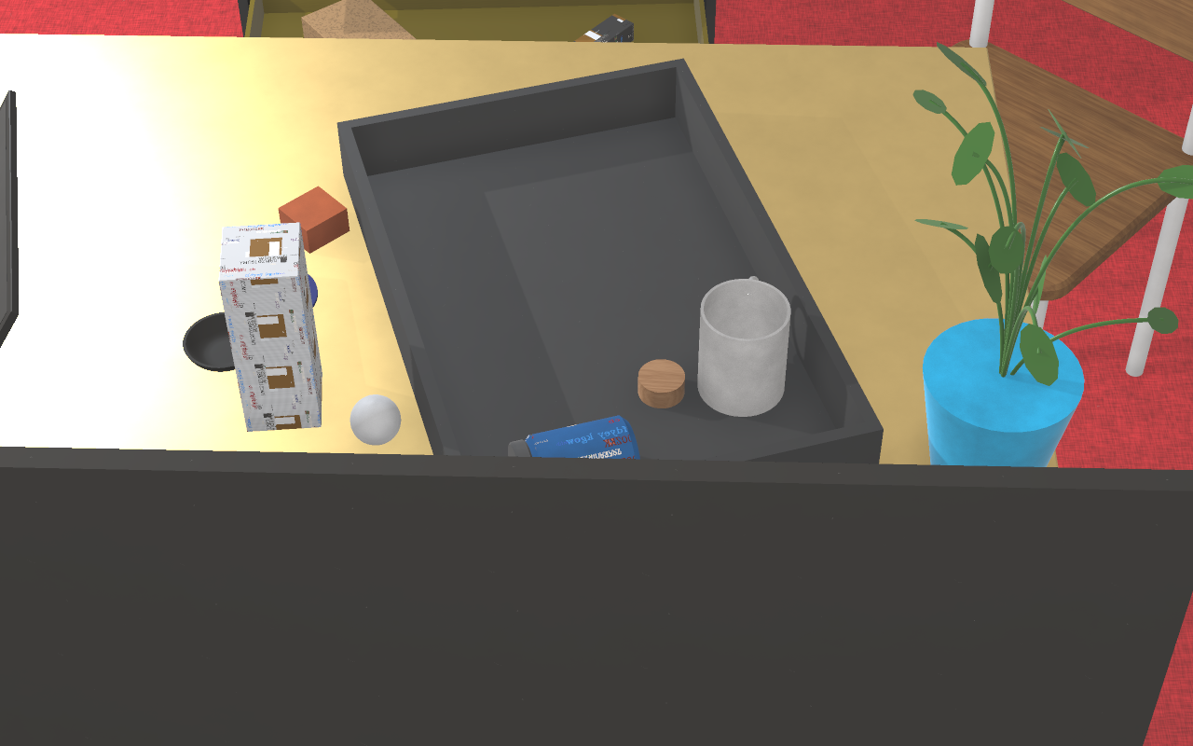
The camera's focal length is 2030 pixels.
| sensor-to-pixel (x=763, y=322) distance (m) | 2.0 |
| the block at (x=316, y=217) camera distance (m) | 2.2 |
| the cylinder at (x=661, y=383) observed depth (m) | 2.0 |
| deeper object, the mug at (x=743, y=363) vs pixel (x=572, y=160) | pixel (x=572, y=160) |
